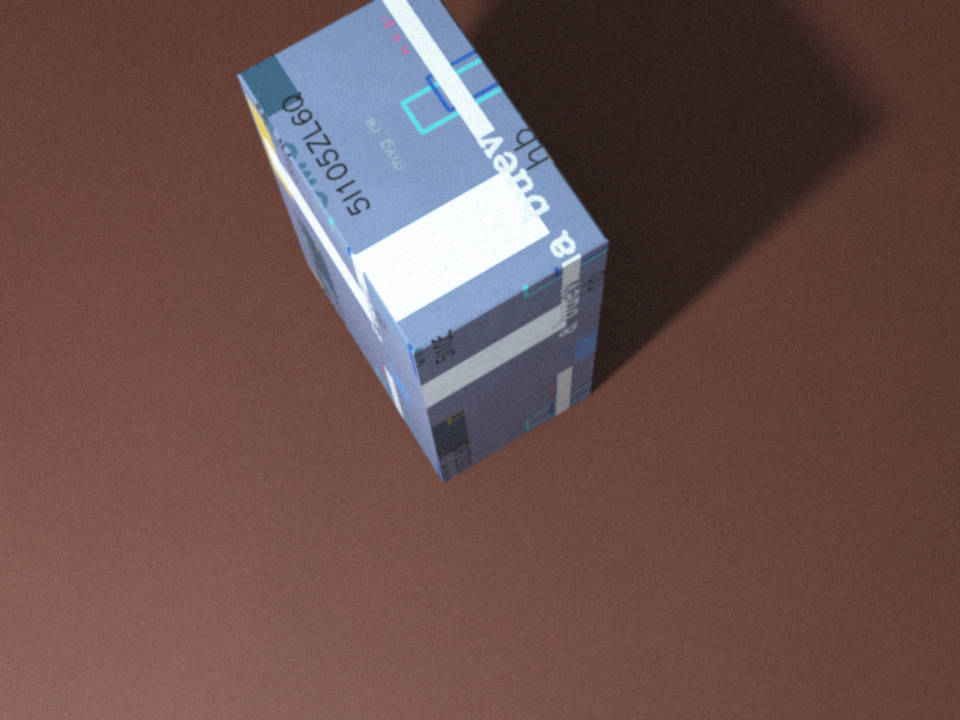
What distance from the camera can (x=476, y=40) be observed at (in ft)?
2.08

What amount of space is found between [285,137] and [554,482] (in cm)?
18.6

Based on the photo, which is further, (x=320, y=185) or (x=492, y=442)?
(x=492, y=442)

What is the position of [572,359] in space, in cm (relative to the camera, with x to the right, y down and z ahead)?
(3.2, 0.0, 52.7)

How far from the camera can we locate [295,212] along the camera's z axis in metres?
0.53

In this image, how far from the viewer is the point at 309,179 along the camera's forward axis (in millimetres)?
449

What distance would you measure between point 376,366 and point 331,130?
0.444ft

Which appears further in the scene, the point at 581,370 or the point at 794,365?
the point at 794,365

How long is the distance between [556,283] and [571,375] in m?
0.10

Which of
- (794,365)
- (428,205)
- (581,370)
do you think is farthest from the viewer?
(794,365)

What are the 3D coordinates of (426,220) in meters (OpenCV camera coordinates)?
(-0.016, -0.040, 0.443)

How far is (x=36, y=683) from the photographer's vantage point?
558mm

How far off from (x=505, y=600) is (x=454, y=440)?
0.227 ft

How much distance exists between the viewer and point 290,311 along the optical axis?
0.60 metres

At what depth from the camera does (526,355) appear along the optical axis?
493 mm

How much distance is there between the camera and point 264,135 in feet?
1.59

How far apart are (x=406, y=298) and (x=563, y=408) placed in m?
0.16

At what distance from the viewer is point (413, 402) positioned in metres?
0.51

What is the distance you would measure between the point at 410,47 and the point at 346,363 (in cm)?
16.5

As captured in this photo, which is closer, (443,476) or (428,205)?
(428,205)

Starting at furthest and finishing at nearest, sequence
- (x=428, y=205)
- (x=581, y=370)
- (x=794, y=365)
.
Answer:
(x=794, y=365)
(x=581, y=370)
(x=428, y=205)

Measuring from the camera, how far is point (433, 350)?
43.8 centimetres

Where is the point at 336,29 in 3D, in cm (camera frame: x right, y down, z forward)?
(-4.4, -10.0, 46.4)
